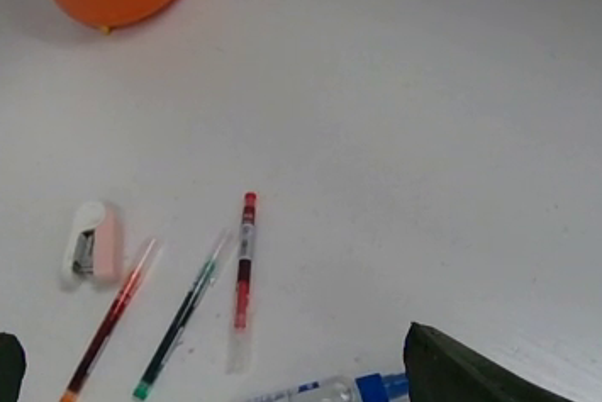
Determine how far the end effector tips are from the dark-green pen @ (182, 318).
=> ~0.338 metres
